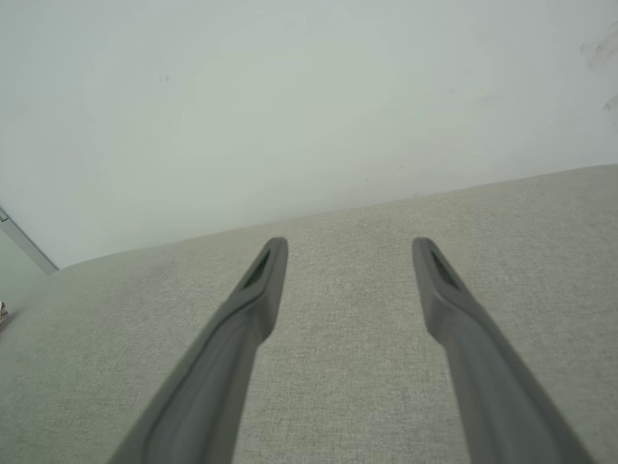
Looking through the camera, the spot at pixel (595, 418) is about 6.1 in away.
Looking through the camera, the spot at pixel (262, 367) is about 10.4 in away.
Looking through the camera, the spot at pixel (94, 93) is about 25.5 in away.
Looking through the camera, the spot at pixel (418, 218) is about 14.9 in away.
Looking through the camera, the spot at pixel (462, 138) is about 21.0 in away.
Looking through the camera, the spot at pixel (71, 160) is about 29.4 in away.
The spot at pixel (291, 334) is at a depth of 11.1 in.
